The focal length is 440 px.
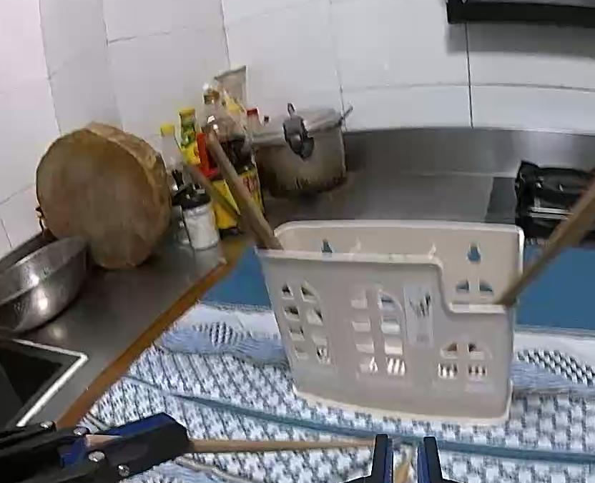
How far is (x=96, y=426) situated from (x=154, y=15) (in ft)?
3.026

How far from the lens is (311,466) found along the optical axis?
12.04 inches

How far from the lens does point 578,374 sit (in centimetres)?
31.7

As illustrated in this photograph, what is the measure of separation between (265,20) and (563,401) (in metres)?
1.163

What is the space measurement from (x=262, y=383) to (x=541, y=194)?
0.611m

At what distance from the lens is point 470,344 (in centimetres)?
27.7

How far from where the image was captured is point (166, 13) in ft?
3.194

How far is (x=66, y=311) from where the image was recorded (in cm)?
76.3

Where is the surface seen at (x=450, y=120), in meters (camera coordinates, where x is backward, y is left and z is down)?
(-1.018, -0.357, -0.312)

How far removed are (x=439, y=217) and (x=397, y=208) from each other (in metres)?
0.102

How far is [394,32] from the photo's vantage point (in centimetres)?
99.1

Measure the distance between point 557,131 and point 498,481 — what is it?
899 mm

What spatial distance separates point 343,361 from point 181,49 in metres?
0.982

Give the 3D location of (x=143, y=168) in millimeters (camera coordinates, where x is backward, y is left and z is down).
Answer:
(-745, 275, -138)

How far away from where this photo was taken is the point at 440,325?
0.280m

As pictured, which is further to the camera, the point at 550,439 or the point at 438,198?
the point at 438,198

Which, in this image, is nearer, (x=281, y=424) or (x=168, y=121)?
(x=281, y=424)

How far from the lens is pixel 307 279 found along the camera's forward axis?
1.039ft

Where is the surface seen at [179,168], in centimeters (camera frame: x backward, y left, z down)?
(-90.5, 25.1, -16.0)

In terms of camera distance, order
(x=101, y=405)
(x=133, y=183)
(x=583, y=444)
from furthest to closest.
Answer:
(x=133, y=183) → (x=101, y=405) → (x=583, y=444)

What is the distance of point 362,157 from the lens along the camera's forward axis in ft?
3.732

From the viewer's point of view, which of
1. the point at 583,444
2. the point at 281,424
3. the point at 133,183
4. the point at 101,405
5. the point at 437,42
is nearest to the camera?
the point at 583,444
